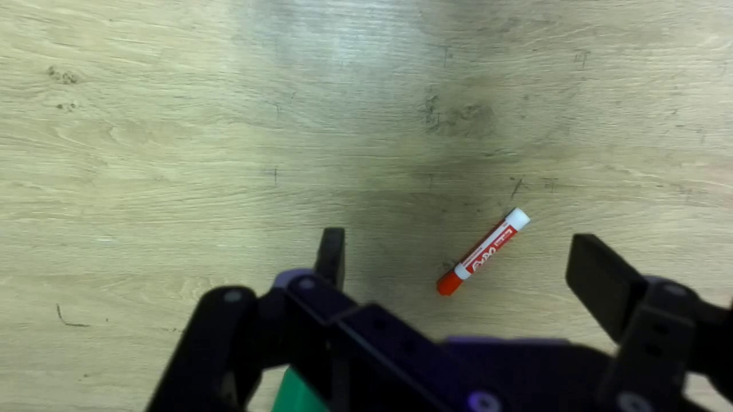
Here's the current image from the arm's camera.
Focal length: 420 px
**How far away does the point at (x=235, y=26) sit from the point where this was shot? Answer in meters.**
I'd estimate 0.363 m.

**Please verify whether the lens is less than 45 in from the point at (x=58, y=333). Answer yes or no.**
Yes

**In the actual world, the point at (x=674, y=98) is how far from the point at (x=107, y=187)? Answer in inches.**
Around 21.5 in.

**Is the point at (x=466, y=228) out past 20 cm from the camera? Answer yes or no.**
Yes

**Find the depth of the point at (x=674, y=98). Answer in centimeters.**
39.2 cm, roughly.

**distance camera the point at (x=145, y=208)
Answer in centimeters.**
41.9 cm or so.

